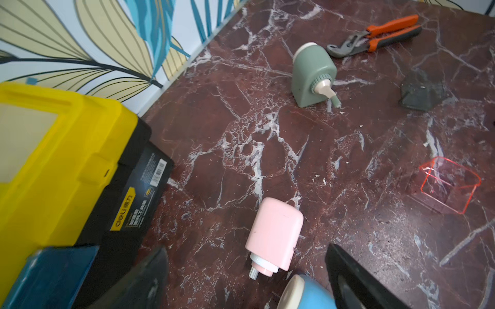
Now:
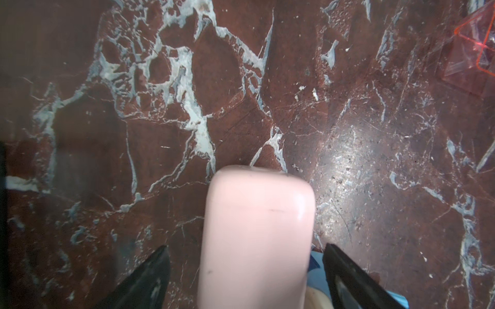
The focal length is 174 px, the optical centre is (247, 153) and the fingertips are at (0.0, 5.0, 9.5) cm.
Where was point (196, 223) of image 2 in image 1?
[242, 230]
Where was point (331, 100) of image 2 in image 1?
[333, 187]
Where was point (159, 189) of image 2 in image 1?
[229, 205]
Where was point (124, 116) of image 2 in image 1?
[225, 166]
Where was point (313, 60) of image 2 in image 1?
[326, 163]
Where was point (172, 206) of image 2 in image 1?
[233, 216]
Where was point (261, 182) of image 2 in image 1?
[283, 206]
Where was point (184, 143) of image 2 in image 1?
[248, 186]
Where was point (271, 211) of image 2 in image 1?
[284, 216]
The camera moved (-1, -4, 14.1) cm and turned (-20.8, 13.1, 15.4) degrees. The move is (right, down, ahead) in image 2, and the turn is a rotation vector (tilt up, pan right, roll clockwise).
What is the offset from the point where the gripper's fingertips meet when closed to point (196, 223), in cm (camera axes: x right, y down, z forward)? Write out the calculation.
Match in image 1: (242, 230)
Lens distortion: small
Without the rotation = (242, 230) rotated by (20.8, -13.1, -15.4) degrees = (215, 167)
Shift in y = 167 - 223 = -56 px
Pixels from centre = 167 - 153 = 14 px
Depth = (focal length · move down - pixels from centre · move ahead) / shift = (174 · (-4) - 14 · 14.1) / (-56) = (-696 - 197.4) / (-56) = -893.4 / (-56) = 16.0 cm
Right of the camera ≈ -4.7 cm
Down from the camera ≈ 6.0 cm
From the fingertips = (right, down, depth) - fingertips = (-4.7, 6.0, 16.0) - (0.0, 5.0, 9.5) = (-4.7, 1.0, 6.5) cm
Between the fingers? no
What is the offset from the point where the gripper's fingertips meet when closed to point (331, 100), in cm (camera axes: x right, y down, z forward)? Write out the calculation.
Match in image 1: (333, 187)
Lens distortion: small
Without the rotation = (333, 187) rotated by (20.8, -13.1, -15.4) degrees = (286, 106)
Shift in x = 286 - 331 = -45 px
Pixels from centre = 286 - 247 = 39 px
Depth = (focal length · move right - pixels from centre · move ahead) / shift = (174 · (-1) - 39 · 14.1) / (-45) = (-174 - 549.9) / (-45) = -723.9 / (-45) = 16.1 cm
Right of the camera ≈ 7.8 cm
Down from the camera ≈ -4.5 cm
From the fingertips = (right, down, depth) - fingertips = (7.8, -4.5, 16.1) - (0.0, 5.0, 9.5) = (7.8, -9.5, 6.6) cm
Between the fingers? no
